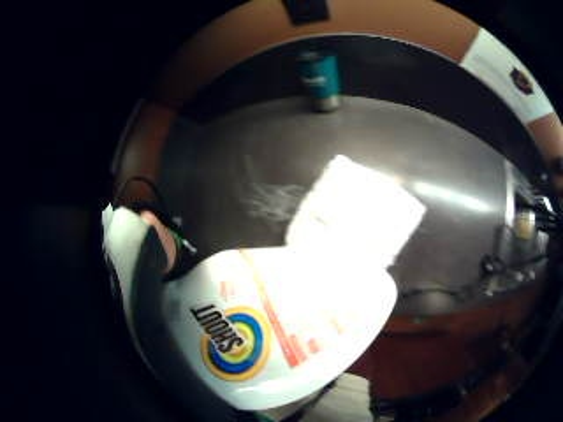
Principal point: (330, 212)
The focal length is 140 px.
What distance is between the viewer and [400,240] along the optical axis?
0.299 metres

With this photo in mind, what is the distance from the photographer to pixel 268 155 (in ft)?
1.118

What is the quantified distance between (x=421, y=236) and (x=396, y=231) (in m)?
0.073

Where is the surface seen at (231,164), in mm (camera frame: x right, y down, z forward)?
(-302, -148, 358)

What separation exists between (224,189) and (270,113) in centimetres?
27.0

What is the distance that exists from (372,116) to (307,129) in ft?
0.592

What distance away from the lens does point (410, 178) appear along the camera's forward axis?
308mm

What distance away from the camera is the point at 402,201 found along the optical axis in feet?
0.994

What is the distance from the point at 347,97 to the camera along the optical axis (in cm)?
32.7

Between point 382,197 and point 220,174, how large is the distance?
47.8 cm

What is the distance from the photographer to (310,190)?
1.061 feet

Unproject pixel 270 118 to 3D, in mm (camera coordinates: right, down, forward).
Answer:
(-178, -279, 344)

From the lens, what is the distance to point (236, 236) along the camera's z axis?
356 mm

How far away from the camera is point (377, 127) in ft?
1.059

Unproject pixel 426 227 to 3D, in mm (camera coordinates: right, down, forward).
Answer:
(237, 37, 302)

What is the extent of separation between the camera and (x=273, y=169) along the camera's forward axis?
0.337 m

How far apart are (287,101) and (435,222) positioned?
53.8 cm

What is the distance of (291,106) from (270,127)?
0.089 meters
